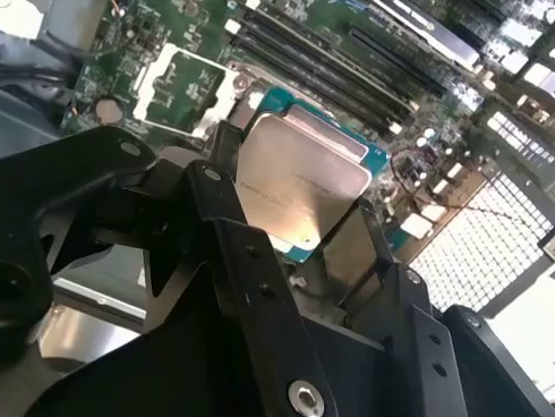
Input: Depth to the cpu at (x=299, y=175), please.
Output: It's roughly 5.3 inches from the lens.
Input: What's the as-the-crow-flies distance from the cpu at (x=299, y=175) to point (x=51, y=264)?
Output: About 2.9 inches.
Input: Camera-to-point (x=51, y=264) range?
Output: 3.4 inches from the camera.
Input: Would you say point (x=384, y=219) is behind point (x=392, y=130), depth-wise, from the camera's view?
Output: Yes
